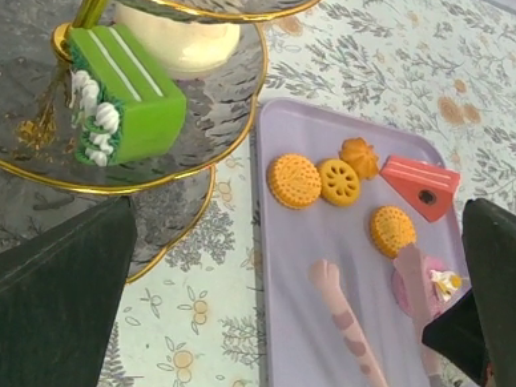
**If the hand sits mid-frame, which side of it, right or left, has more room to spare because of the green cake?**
right

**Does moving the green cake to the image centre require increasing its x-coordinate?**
yes

